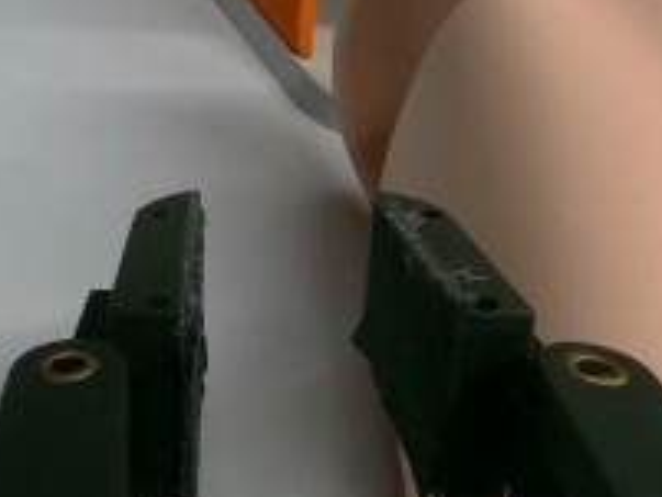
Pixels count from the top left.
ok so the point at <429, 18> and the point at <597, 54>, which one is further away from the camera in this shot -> The point at <429, 18>.
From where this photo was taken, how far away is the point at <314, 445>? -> 16.2 cm.
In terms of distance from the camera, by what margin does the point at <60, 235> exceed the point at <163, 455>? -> 8.5 cm.
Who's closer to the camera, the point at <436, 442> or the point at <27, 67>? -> The point at <436, 442>.
